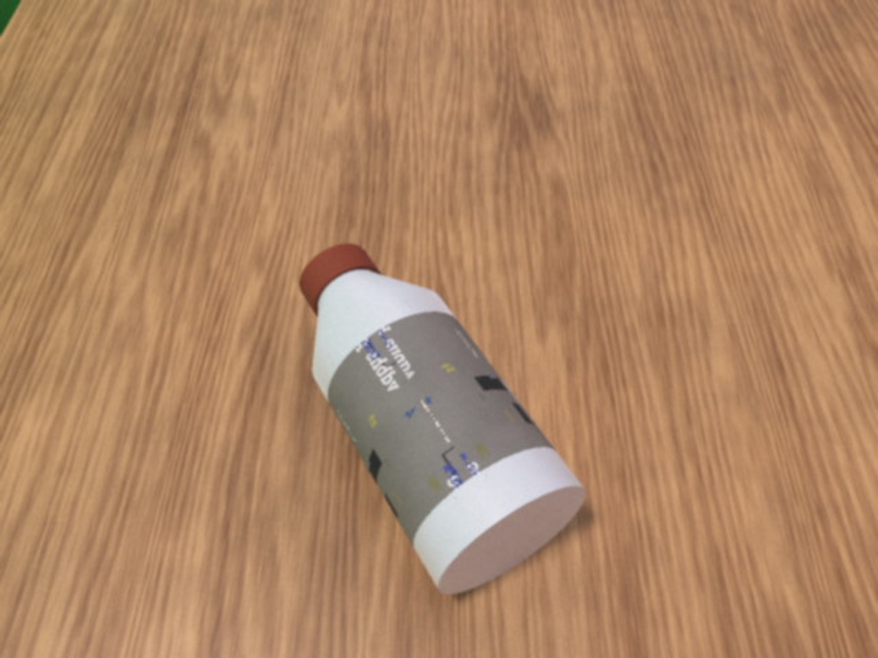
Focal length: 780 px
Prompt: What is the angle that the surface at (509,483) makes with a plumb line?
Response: 88 degrees.

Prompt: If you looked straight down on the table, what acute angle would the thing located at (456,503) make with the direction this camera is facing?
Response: 31 degrees.

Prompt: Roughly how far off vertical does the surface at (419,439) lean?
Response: 61 degrees.

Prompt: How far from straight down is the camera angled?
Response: 36 degrees.

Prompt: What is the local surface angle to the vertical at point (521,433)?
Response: 56 degrees.

